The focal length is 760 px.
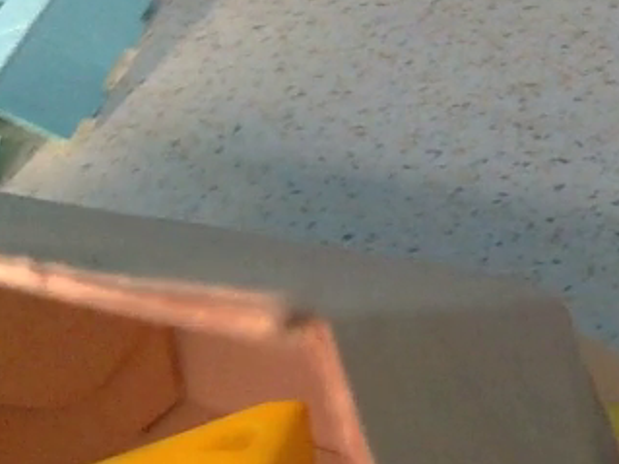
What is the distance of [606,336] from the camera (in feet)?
0.671

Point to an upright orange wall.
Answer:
[237, 373]

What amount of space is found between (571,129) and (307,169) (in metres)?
0.097

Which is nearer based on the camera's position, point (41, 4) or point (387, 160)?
point (387, 160)

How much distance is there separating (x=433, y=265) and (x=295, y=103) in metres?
0.113

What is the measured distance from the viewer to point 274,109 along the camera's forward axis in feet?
1.020

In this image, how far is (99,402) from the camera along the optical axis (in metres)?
0.197

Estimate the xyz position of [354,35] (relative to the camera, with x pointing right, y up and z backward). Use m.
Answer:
(0.019, 0.085, -0.324)

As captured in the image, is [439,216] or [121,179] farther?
[121,179]

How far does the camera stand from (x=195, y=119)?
324mm

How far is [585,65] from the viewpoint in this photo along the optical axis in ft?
0.879

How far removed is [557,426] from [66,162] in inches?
11.87

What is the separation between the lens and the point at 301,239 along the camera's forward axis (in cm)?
26.5

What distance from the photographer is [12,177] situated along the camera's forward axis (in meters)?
0.341

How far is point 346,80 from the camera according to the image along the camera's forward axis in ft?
1.009

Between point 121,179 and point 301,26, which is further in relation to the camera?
point 301,26

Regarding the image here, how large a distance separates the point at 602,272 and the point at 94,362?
139 mm

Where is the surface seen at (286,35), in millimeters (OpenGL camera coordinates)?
(-10, 88, -340)
